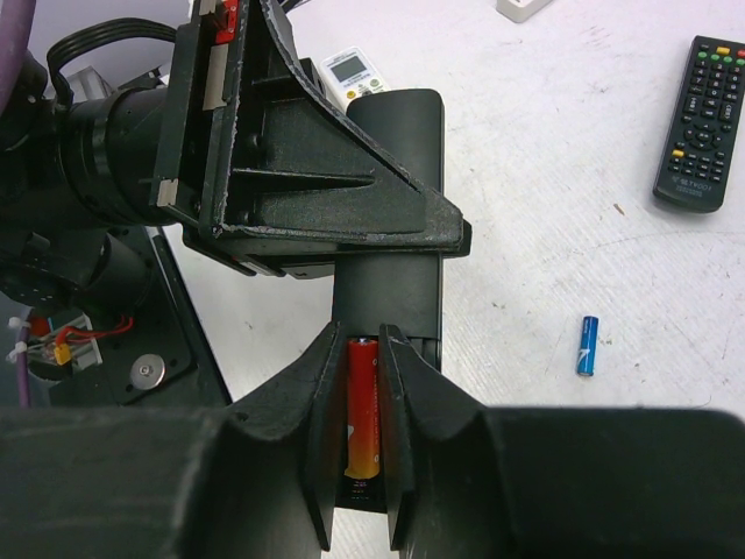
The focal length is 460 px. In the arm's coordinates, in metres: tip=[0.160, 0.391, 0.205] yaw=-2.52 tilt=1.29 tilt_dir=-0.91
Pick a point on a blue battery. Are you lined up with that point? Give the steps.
Blue battery: pixel (586, 363)
Where the gripper would land if lowered straight down: (362, 338)
Offset right in the picture ≈ 0.128 m
Offset up in the picture ≈ 0.031 m, ignoring height (the point only appears below the landing spot because of the viewpoint)
Picture right, in the arm's axes = (cos(yaw), sin(yaw)) = (cos(-2.52), sin(-2.52)) = (-0.813, -0.582)
Picture up, in the arm's axes = (-sin(yaw), cos(yaw)) = (0.582, -0.813)
Move = offset right × picture right + offset up × picture up = 0.128 × (-0.813, -0.582) + 0.031 × (0.582, -0.813) = (-0.086, -0.100) m
Goal = tip + move = (0.160, 0.391) + (-0.086, -0.100) = (0.074, 0.291) m
Distance to move = √((-0.086)² + (-0.100)²) = 0.132 m
Lined up (within 0.02 m)? 0.132 ≥ 0.02, so no
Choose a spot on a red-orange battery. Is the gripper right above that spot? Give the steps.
Red-orange battery: pixel (363, 416)
Where the gripper would land if lowered straight down: (362, 338)
Offset right in the picture ≈ 0.000 m
Offset up in the picture ≈ -0.026 m
Picture right, in the arm's axes = (cos(yaw), sin(yaw)) = (cos(-2.52), sin(-2.52)) = (-0.813, -0.582)
Picture up, in the arm's axes = (-sin(yaw), cos(yaw)) = (0.582, -0.813)
Move = offset right × picture right + offset up × picture up = 0.000 × (-0.813, -0.582) + (-0.026) × (0.582, -0.813) = (-0.015, 0.021) m
Goal = tip + move = (0.160, 0.391) + (-0.015, 0.021) = (0.145, 0.412) m
Distance to move = √((-0.015)² + 0.021²) = 0.026 m
Lined up (within 0.02 m)? 0.026 ≥ 0.02, so no
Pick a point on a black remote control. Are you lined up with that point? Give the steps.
Black remote control: pixel (700, 148)
Where the gripper would land if lowered straight down: (362, 338)
Offset right in the picture ≈ 0.240 m
Offset up in the picture ≈ 0.195 m
Picture right, in the arm's axes = (cos(yaw), sin(yaw)) = (cos(-2.52), sin(-2.52)) = (-0.813, -0.582)
Picture up, in the arm's axes = (-sin(yaw), cos(yaw)) = (0.582, -0.813)
Move = offset right × picture right + offset up × picture up = 0.240 × (-0.813, -0.582) + 0.195 × (0.582, -0.813) = (-0.082, -0.298) m
Goal = tip + move = (0.160, 0.391) + (-0.082, -0.298) = (0.078, 0.093) m
Distance to move = √((-0.082)² + (-0.298)²) = 0.309 m
Lined up (within 0.02 m)? 0.309 ≥ 0.02, so no
